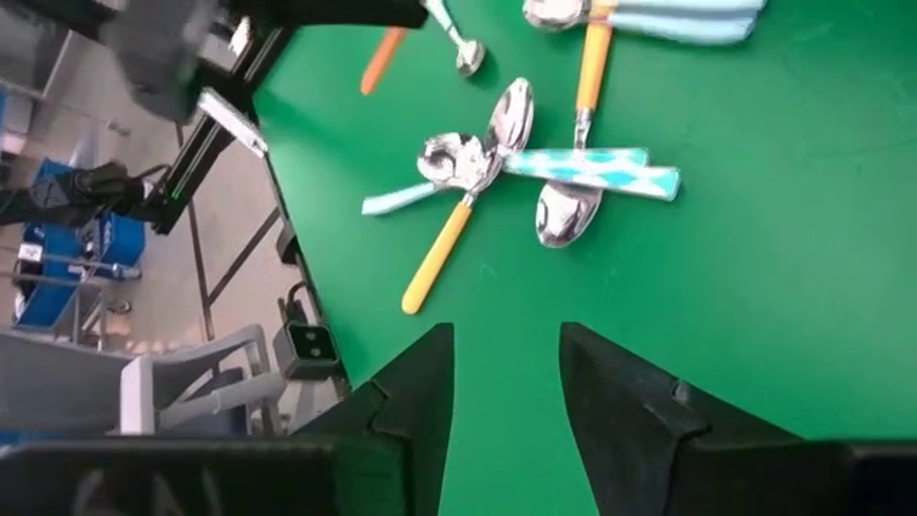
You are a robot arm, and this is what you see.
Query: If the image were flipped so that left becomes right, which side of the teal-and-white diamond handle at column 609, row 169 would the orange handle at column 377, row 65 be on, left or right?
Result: right
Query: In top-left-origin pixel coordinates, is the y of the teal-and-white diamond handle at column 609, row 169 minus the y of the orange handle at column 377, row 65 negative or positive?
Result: positive
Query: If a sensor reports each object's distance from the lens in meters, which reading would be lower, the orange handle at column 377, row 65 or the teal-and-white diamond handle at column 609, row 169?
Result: the teal-and-white diamond handle
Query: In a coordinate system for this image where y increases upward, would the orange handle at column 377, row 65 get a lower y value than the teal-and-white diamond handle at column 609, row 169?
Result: no
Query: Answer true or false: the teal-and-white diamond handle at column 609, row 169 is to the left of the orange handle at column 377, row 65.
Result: false
